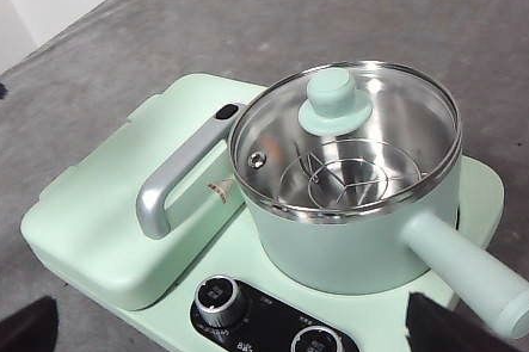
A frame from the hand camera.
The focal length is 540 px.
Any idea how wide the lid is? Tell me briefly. Width-wise, the lid comes in at 9.9 cm.
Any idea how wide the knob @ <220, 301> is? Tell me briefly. Width-wise, the knob @ <220, 301> comes in at 3.1 cm.
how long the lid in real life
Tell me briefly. Measured end to end, the lid is approximately 14.8 cm.
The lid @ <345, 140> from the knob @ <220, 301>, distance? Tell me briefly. The distance separating the lid @ <345, 140> and the knob @ <220, 301> is roughly 14.3 cm.
